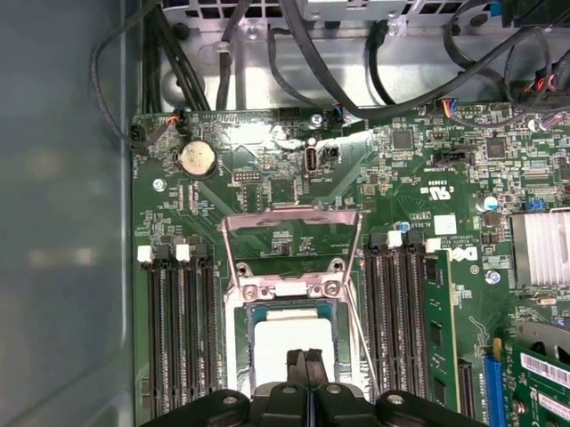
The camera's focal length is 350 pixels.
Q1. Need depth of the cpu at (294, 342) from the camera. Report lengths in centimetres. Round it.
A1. Approximately 20 cm.

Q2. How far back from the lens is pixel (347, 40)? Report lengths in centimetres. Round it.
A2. Estimated at 24 cm.

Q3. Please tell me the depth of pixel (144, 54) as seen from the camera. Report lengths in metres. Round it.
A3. The camera is 0.23 m from pixel (144, 54).

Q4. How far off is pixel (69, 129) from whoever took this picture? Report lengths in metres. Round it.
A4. 0.15 m or so.

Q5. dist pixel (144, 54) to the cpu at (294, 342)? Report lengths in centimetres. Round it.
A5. Around 20 cm.

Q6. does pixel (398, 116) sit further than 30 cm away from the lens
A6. no

